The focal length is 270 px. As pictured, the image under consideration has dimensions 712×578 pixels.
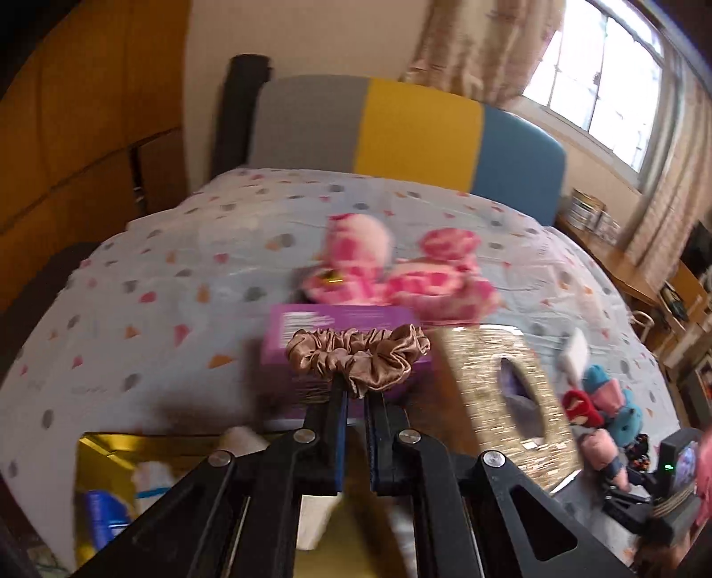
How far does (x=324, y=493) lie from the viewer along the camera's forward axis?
0.063 meters

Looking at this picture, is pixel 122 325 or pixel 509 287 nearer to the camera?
pixel 122 325

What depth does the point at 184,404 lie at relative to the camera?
0.236 metres

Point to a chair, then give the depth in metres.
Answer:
(401, 129), 0.704 metres

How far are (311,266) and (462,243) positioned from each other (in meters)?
0.231

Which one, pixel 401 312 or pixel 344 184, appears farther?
pixel 344 184

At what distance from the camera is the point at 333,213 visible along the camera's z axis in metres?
0.540

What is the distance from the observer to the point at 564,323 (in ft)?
1.306

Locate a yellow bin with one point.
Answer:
[107,449]

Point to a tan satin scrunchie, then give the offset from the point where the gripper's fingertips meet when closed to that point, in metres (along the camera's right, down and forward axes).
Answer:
[358,356], offset (0.003, -0.014, -0.011)

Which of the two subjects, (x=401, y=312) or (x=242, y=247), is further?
(x=242, y=247)

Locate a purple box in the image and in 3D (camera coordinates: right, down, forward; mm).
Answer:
[341,317], at (-9, 6, 213)

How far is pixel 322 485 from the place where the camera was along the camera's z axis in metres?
0.063

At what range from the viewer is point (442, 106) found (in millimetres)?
653

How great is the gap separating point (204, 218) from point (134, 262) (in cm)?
17.1

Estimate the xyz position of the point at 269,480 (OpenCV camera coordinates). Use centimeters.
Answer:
(-2.1, 4.3, 5.7)

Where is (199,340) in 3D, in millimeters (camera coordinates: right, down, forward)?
(-190, 38, 296)

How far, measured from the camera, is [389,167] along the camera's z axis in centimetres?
76.8

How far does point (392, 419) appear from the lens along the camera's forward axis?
0.293 ft

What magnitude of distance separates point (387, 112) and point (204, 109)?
881 millimetres

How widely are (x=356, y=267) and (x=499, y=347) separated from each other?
0.157 meters
